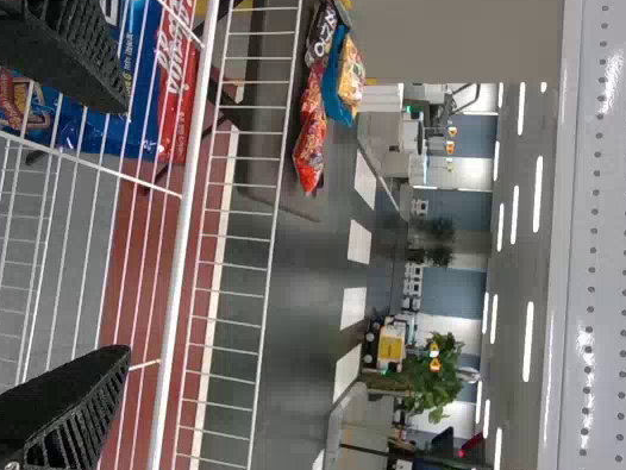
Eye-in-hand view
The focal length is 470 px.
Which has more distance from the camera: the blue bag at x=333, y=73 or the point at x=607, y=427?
The blue bag at x=333, y=73, by depth.
